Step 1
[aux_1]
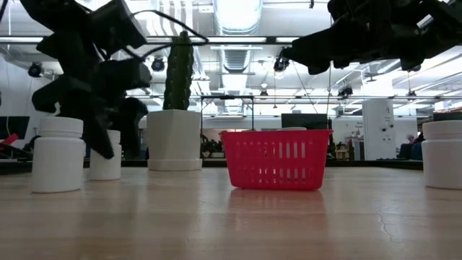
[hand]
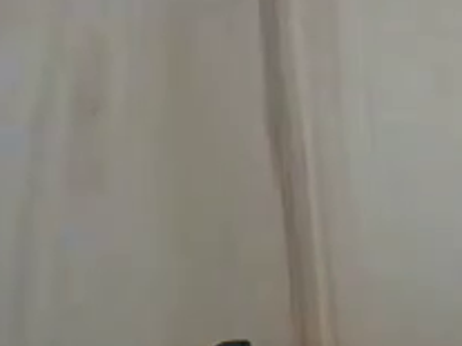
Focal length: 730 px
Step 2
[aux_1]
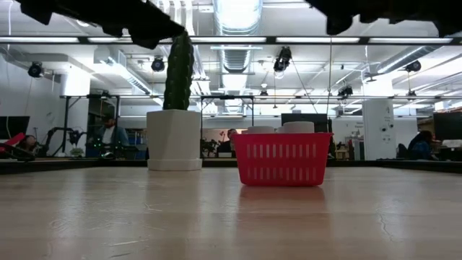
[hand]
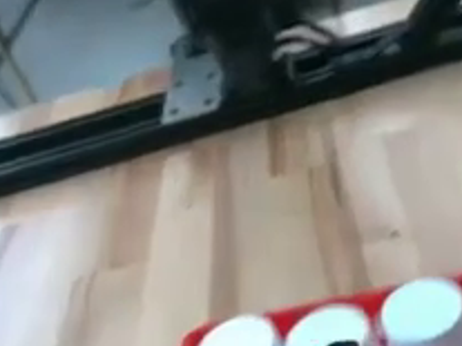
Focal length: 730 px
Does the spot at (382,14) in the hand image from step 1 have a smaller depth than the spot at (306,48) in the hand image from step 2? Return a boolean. true
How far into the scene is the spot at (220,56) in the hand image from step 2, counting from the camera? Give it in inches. 25.3 inches
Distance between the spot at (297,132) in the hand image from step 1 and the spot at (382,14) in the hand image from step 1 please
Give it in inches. 1.7 inches
